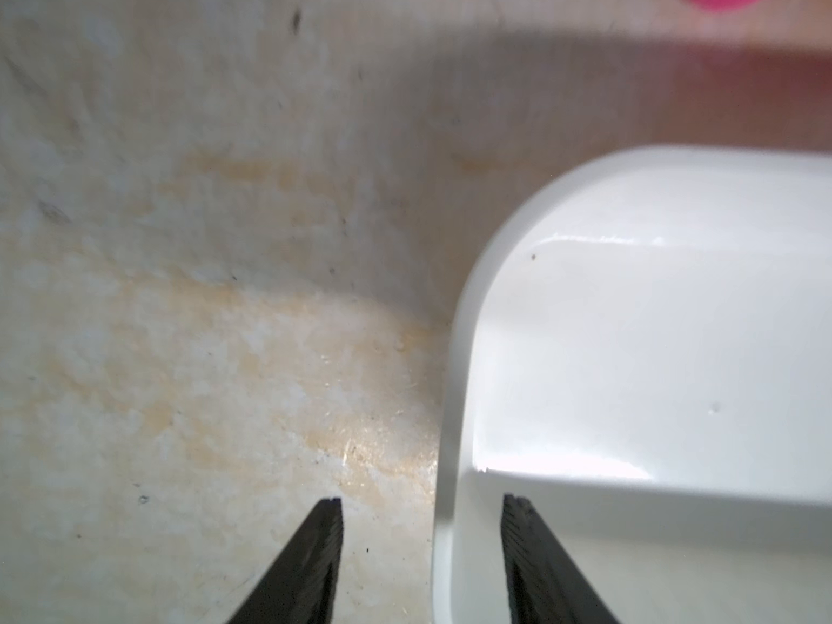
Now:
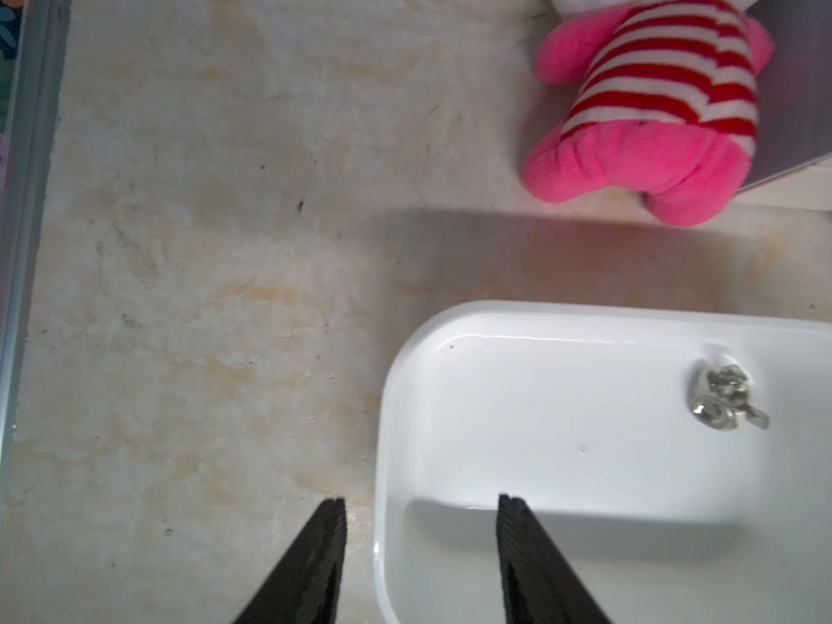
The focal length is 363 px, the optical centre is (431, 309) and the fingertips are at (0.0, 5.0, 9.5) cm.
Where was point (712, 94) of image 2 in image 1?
out of view
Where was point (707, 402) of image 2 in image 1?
out of view
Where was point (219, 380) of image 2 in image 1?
[191, 302]
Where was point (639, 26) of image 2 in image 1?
out of view
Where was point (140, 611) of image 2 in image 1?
[119, 588]
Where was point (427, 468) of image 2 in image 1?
[489, 428]
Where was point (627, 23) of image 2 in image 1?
out of view
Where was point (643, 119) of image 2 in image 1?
out of view
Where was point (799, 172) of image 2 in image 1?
out of view
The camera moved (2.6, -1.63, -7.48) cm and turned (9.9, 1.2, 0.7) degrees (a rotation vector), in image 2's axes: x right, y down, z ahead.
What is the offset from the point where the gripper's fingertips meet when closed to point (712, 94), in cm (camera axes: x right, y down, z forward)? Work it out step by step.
In image 1: out of view, so can't triangulate
Depth ≈ 15.7 cm
Right of the camera ≈ 12.3 cm
Down from the camera ≈ -8.8 cm
From the fingertips = (right, down, depth) − fingertips = (12.3, -8.8, 15.7) − (0.0, 5.0, 9.5) = (12.3, -13.8, 6.2) cm
Between the fingers? no
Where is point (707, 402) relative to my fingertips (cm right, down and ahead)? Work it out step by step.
In image 1: out of view, so can't triangulate
Depth ≈ 22.5 cm
Right of the camera ≈ 17.2 cm
Down from the camera ≈ 5.4 cm
From the fingertips = (right, down, depth) − fingertips = (17.2, 5.4, 22.5) − (0.0, 5.0, 9.5) = (17.2, 0.4, 13.0) cm
Between the fingers? no
